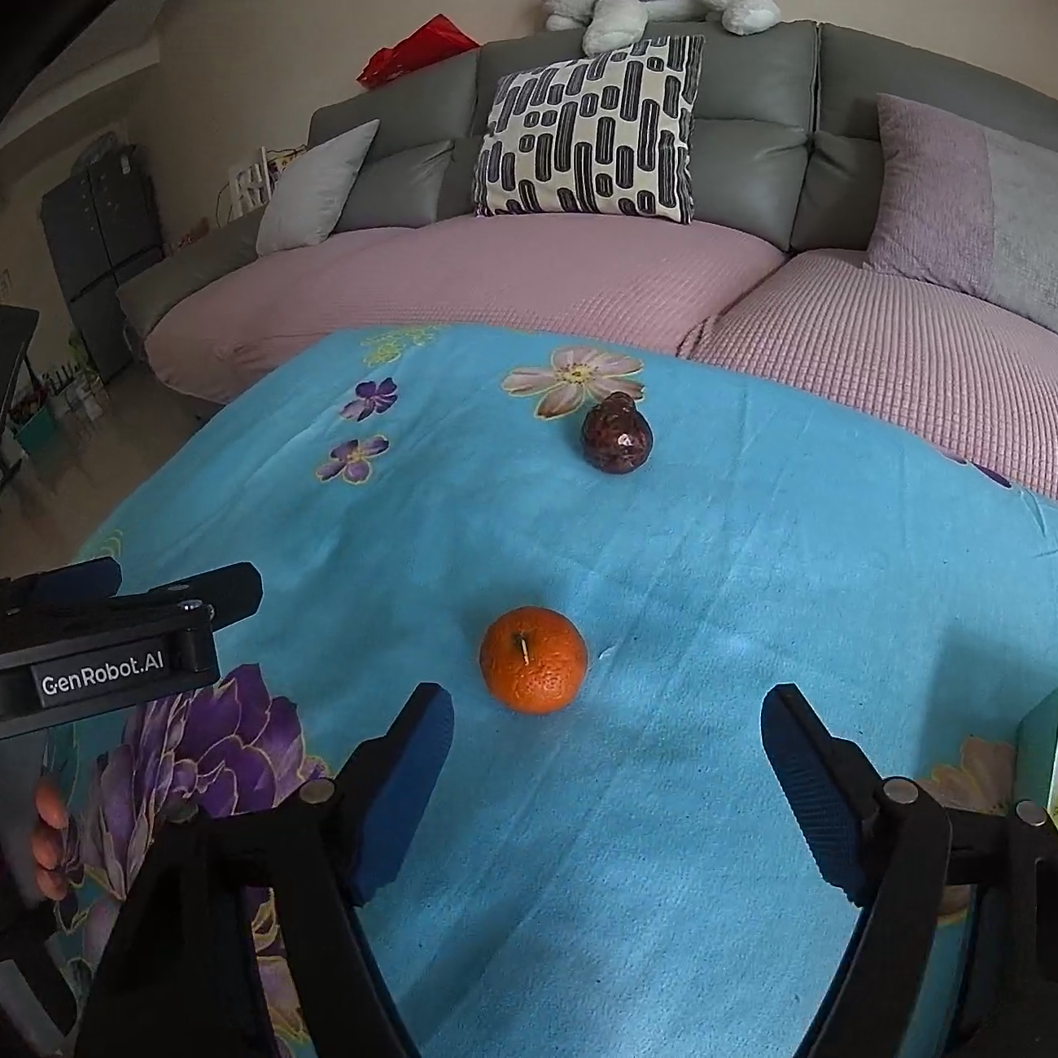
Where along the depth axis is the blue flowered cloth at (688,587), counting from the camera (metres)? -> approximately 0.193 m
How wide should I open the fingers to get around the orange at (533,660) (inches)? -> approximately 1.4 in
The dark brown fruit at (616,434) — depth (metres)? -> approximately 0.221 m
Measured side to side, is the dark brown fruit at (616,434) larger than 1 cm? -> yes
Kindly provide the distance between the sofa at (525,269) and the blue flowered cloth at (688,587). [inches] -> approximately 17.3 in
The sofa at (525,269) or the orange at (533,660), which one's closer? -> the orange
